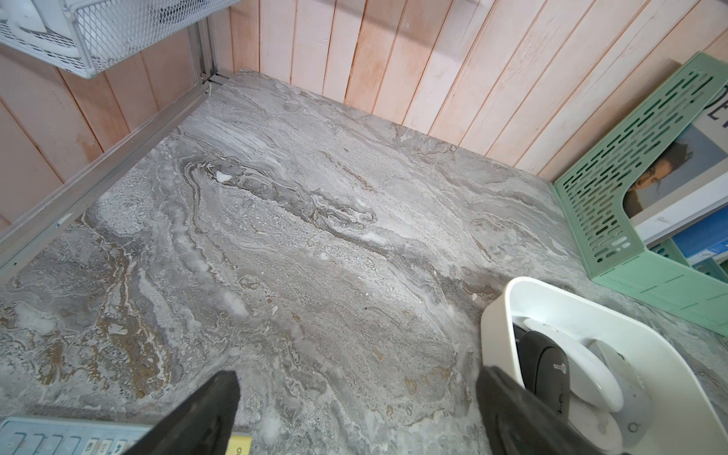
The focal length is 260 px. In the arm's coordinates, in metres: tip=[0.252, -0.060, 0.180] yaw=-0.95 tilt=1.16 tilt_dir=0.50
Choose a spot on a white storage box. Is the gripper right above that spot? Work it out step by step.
White storage box: at (658, 357)
Spot straight below the gripper: (306, 419)
Error right in the picture ~ 0.421 m
Error up in the picture ~ 0.063 m
Picture right, in the arm's axes = (cos(yaw), sin(yaw)) = (cos(-0.95), sin(-0.95)) = (0.582, -0.813)
Picture up, in the arm's axes = (-sin(yaw), cos(yaw)) = (0.813, 0.582)
Move = error right * picture right + error up * picture up = 0.421 * (0.582, -0.813) + 0.063 * (0.813, 0.582) = (0.296, -0.306) m
New position = tip + move = (0.252, -0.060) + (0.296, -0.306) = (0.548, -0.366) m
Distance to move = sqrt(0.296**2 + (-0.306)**2) = 0.426 m
Lined up (within 0.02 m)? 0.426 >= 0.02, so no
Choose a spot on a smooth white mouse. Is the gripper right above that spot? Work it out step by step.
Smooth white mouse: at (595, 386)
Spot straight below the gripper: (306, 419)
Error right in the picture ~ 0.286 m
Error up in the picture ~ 0.027 m
Picture right, in the arm's axes = (cos(yaw), sin(yaw)) = (cos(-0.95), sin(-0.95)) = (0.582, -0.813)
Picture up, in the arm's axes = (-sin(yaw), cos(yaw)) = (0.813, 0.582)
Move = error right * picture right + error up * picture up = 0.286 * (0.582, -0.813) + 0.027 * (0.813, 0.582) = (0.188, -0.217) m
New position = tip + move = (0.252, -0.060) + (0.188, -0.217) = (0.440, -0.277) m
Distance to move = sqrt(0.188**2 + (-0.217)**2) = 0.287 m
Lined up (within 0.02 m)? 0.287 >= 0.02, so no
